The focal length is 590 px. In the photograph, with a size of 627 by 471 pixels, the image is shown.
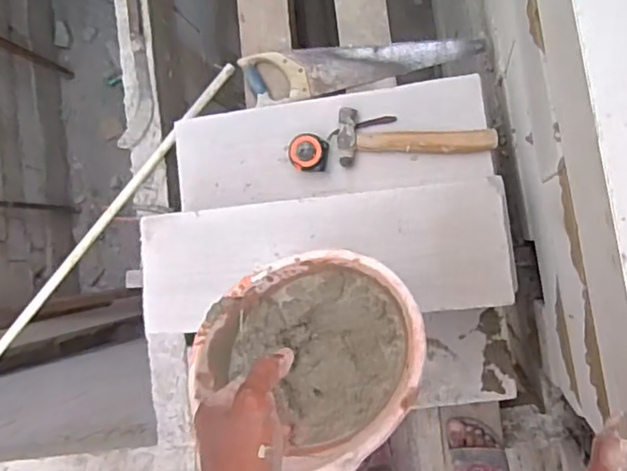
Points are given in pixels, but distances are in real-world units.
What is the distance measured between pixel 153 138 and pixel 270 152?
51.0 cm

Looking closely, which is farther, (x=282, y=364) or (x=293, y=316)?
(x=293, y=316)

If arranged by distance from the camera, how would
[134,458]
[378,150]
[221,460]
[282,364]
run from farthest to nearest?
[134,458] → [378,150] → [282,364] → [221,460]

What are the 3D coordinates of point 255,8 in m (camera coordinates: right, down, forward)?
(-0.131, -0.517, 1.332)

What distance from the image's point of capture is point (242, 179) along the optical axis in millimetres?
1152

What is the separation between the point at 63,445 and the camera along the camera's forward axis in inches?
69.33

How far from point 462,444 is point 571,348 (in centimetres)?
40.6

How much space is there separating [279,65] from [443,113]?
404 millimetres

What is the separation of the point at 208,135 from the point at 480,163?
0.516 m

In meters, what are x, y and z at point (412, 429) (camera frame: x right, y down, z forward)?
(0.208, 0.398, 1.249)

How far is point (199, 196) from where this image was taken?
1.165 metres

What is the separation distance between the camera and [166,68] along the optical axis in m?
1.608

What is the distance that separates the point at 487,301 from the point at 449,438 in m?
0.416

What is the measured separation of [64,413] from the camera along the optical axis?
94.86 inches

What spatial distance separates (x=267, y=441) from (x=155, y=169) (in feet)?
3.907

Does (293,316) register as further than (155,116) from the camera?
No

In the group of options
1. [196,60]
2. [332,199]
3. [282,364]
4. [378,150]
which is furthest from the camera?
[196,60]

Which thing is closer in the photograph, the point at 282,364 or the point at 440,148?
the point at 282,364

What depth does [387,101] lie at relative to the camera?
3.548 feet

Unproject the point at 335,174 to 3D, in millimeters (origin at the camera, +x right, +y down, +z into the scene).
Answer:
(43, -117, 1118)

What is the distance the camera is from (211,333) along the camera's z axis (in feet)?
2.298

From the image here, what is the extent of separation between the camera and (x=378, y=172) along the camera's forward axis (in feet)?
3.605

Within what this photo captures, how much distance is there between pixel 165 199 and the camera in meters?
1.540
